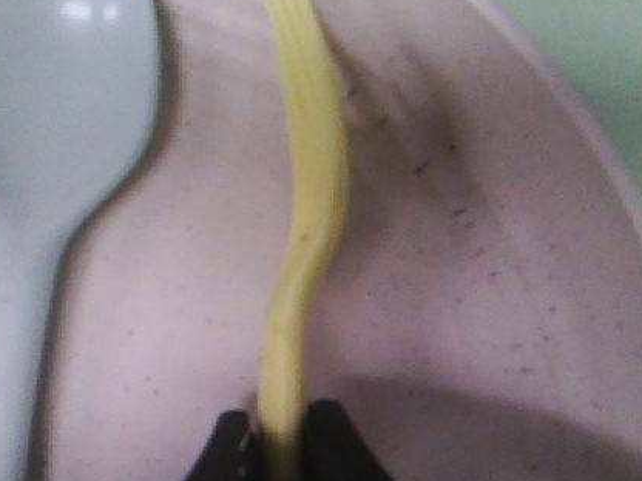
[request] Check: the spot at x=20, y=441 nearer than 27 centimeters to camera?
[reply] yes
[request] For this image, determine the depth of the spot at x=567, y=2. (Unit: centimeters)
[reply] 14.5 centimeters
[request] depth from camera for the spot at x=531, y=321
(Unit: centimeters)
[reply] 13.3 centimeters
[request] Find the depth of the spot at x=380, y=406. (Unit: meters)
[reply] 0.128 meters
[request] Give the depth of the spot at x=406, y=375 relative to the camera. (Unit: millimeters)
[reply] 130 millimeters
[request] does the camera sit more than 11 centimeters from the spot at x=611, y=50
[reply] yes
